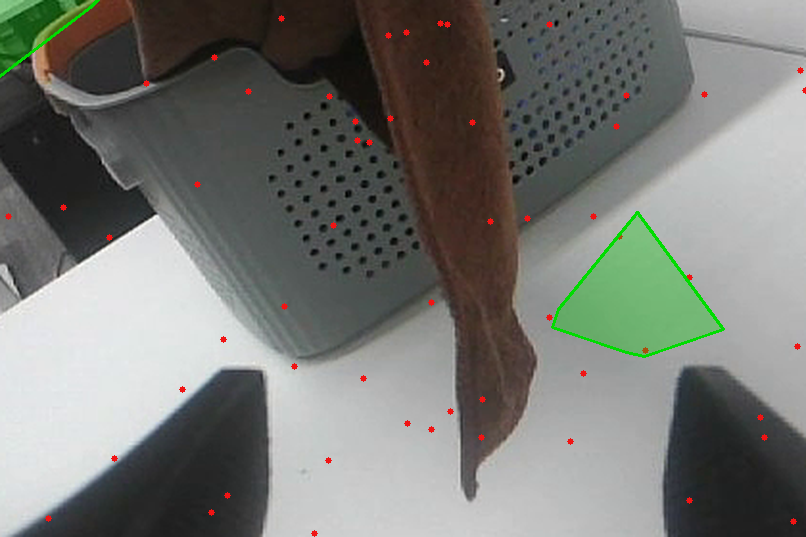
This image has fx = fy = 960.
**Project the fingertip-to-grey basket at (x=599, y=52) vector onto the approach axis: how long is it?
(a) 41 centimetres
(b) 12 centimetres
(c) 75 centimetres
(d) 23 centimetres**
a

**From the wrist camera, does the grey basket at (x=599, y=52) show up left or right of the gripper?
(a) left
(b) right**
b

